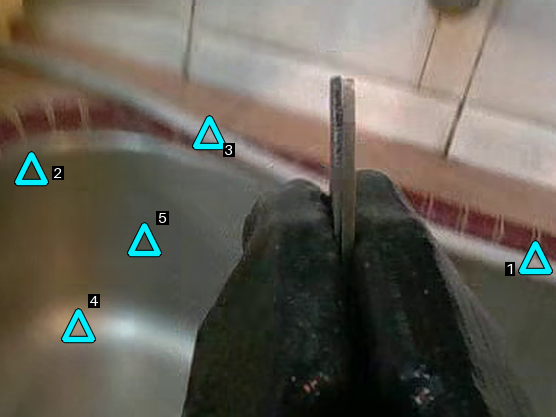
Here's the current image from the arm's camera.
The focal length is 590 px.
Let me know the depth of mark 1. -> Around 295 millimeters.
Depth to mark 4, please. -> Around 363 millimeters.
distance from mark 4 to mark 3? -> Around 145 millimeters.
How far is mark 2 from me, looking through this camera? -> Around 315 millimeters.
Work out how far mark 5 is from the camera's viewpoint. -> Around 354 millimeters.
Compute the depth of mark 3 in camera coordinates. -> Around 335 millimeters.
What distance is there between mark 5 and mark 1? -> Around 219 millimeters.
